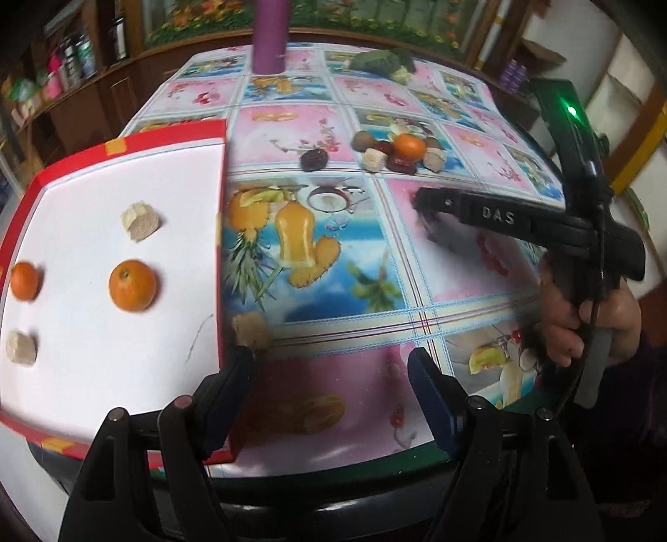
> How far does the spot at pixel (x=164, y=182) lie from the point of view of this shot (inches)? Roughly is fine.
About 7 in.
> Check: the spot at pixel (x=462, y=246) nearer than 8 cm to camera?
No.
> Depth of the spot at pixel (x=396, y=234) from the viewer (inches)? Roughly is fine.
About 8 in.
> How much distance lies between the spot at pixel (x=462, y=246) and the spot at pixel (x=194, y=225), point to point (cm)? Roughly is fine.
About 21 cm.
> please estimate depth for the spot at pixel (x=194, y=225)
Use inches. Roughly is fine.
About 6 in.
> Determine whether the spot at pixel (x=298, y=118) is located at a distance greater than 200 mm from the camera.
Yes.
